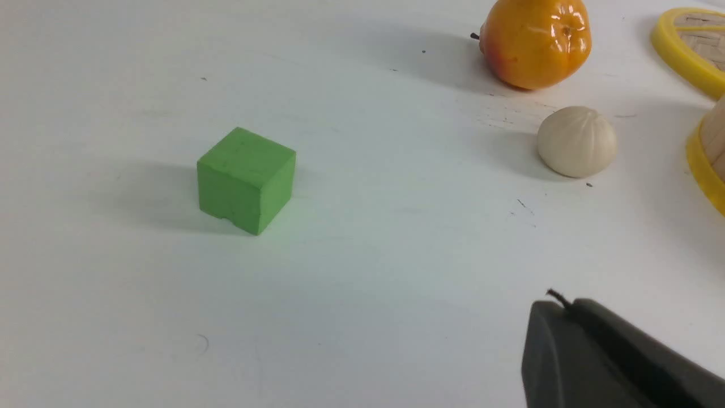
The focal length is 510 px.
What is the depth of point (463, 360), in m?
0.228
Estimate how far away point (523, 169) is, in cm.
34.1
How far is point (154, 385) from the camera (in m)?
0.196
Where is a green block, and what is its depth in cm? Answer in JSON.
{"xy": [246, 181], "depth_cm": 23.6}
